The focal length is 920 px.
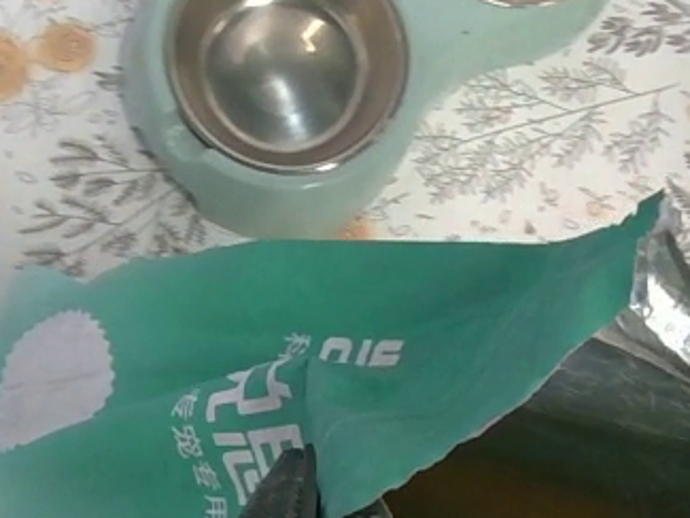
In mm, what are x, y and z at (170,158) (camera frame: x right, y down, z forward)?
(-86, -48, 455)

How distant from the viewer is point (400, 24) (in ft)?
1.536

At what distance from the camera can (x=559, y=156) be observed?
20.86 inches

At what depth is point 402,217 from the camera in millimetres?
508

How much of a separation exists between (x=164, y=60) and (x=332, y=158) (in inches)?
3.67

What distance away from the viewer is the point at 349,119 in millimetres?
482

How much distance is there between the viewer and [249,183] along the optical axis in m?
0.444

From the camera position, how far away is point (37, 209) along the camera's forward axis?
0.475 m

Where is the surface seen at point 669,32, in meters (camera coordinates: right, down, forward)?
(0.191, -0.132, 0.554)

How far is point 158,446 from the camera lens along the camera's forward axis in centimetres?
16.6

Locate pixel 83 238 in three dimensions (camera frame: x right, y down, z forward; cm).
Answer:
(-13.6, -1.0, 47.7)

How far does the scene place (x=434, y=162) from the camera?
516mm

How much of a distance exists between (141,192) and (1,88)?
0.090 metres

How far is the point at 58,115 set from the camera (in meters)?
0.485
